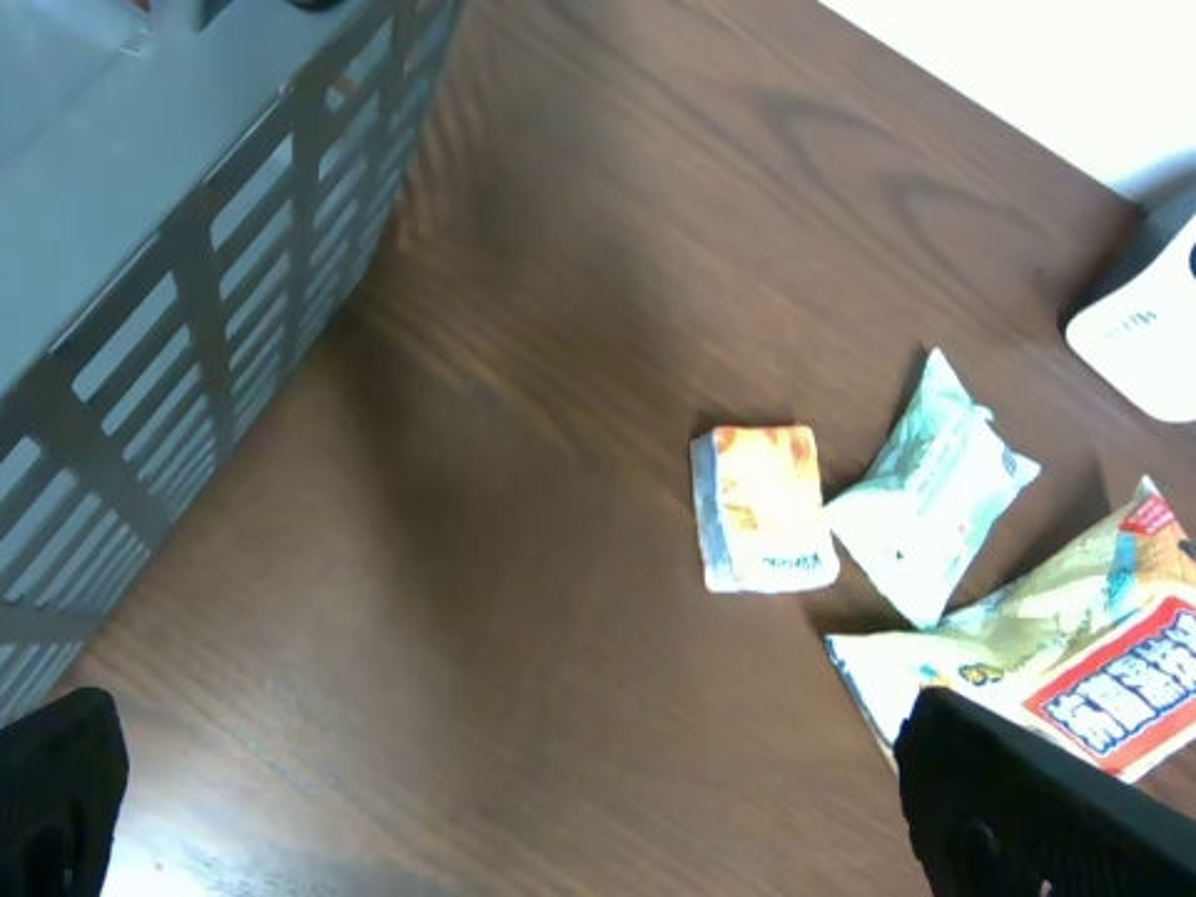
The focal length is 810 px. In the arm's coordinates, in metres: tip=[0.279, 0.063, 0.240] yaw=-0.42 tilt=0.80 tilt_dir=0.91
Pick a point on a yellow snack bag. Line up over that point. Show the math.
Yellow snack bag: pixel (1105, 649)
Spot straight below the gripper: (353, 720)
Offset right in the image ≈ 0.307 m
Offset up in the image ≈ 0.030 m
Image right, in the arm's axes = (cos(yaw), sin(yaw)) = (cos(-0.42), sin(-0.42)) = (0.913, -0.408)
Image up, in the arm's axes = (-sin(yaw), cos(yaw)) = (0.408, 0.913)
Move = offset right × image right + offset up × image up = 0.307 × (0.913, -0.408) + 0.030 × (0.408, 0.913) = (0.293, -0.098) m
Goal = tip + move = (0.279, 0.063) + (0.293, -0.098) = (0.572, -0.035) m
Length of the move = √(0.293² + (-0.098)²) = 0.309 m
Lined up before the move (within 0.02 m)? 0.309 ≥ 0.02, so no
